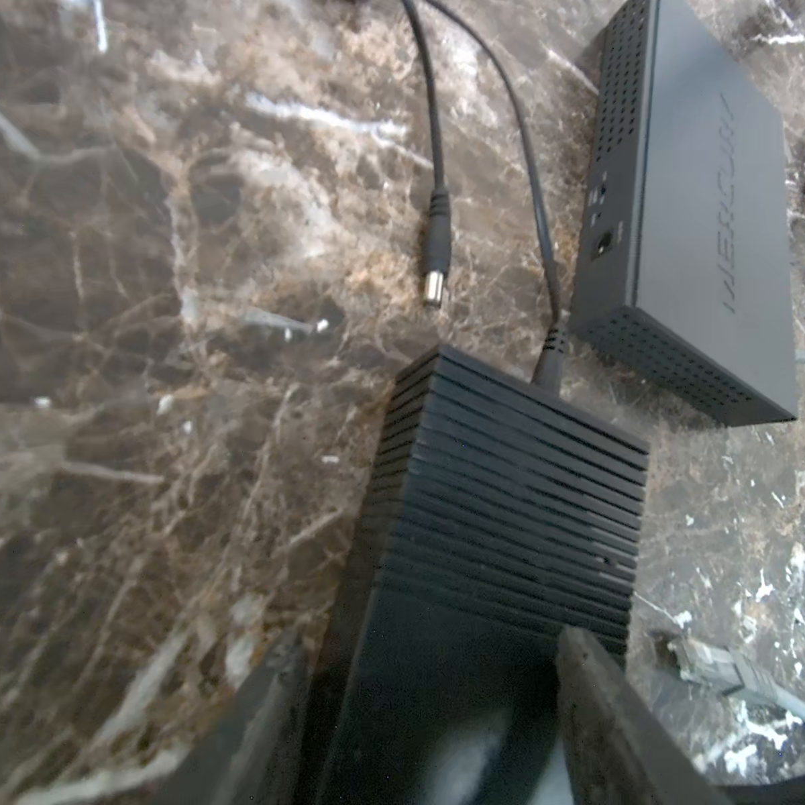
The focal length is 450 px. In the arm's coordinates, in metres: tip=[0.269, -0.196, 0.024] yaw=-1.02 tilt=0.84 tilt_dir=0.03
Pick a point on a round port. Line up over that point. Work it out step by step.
Round port: at (602, 246)
Spot straight below the gripper: (427, 663)
Gap right in the picture: about 0.075 m
Gap up in the picture: about 0.116 m
Picture right, in the arm's axes = (cos(yaw), sin(yaw)) = (cos(-1.02), sin(-1.02)) = (0.523, -0.852)
Picture up, in the arm's axes = (-sin(yaw), cos(yaw)) = (0.852, 0.523)
Move = gap right * picture right + gap up * picture up = 0.075 * (0.523, -0.852) + 0.116 * (0.852, 0.523) = (0.138, -0.003) m
New position = tip + move = (0.269, -0.196) + (0.138, -0.003) = (0.407, -0.199) m
Distance to move = sqrt(0.138^2 + (-0.003)^2) = 0.138 m
Lined up before moving (within 0.02 m)? 0.138 >= 0.02, so no
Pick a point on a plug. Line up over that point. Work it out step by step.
Plug: at (431, 276)
Spot straight below the gripper: (427, 663)
Gap right in the picture: about 0.009 m
Gap up in the picture: about 0.092 m
Picture right, in the arm's axes = (cos(yaw), sin(yaw)) = (cos(-1.02), sin(-1.02)) = (0.523, -0.852)
Picture up, in the arm's axes = (-sin(yaw), cos(yaw)) = (0.852, 0.523)
Move = gap right * picture right + gap up * picture up = 0.009 * (0.523, -0.852) + 0.092 * (0.852, 0.523) = (0.083, 0.040) m
New position = tip + move = (0.269, -0.196) + (0.083, 0.040) = (0.352, -0.156) m
Distance to move = sqrt(0.083^2 + 0.040^2) = 0.092 m
Lined up before moving (within 0.02 m)? 0.092 >= 0.02, so no
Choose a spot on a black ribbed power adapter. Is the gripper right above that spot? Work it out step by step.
Black ribbed power adapter: at (512, 501)
Spot straight below the gripper: (427, 663)
Gap right in the picture: about 0.014 m
Gap up in the picture: about 0.030 m
Picture right, in the arm's axes = (cos(yaw), sin(yaw)) = (cos(-1.02), sin(-1.02)) = (0.523, -0.852)
Picture up, in the arm's axes = (-sin(yaw), cos(yaw)) = (0.852, 0.523)
Move = gap right * picture right + gap up * picture up = 0.014 * (0.523, -0.852) + 0.030 * (0.852, 0.523) = (0.033, 0.004) m
New position = tip + move = (0.269, -0.196) + (0.033, 0.004) = (0.302, -0.192) m
Distance to move = sqrt(0.033^2 + 0.004^2) = 0.033 m
Lined up (within 0.02 m)? 0.033 >= 0.02, so no
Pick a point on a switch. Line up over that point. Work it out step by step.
Switch: at (700, 196)
Spot straight below the gripper: (427, 663)
Gap right in the picture: about 0.117 m
Gap up in the picture: about 0.141 m
Picture right, in the arm's axes = (cos(yaw), sin(yaw)) = (cos(-1.02), sin(-1.02)) = (0.523, -0.852)
Picture up, in the arm's axes = (-sin(yaw), cos(yaw)) = (0.852, 0.523)
Move = gap right * picture right + gap up * picture up = 0.117 * (0.523, -0.852) + 0.141 * (0.852, 0.523) = (0.181, -0.026) m
New position = tip + move = (0.269, -0.196) + (0.181, -0.026) = (0.450, -0.222) m
Distance to move = sqrt(0.181^2 + (-0.026)^2) = 0.183 m
Lined up before moving (within 0.02 m)? 0.183 >= 0.02, so no
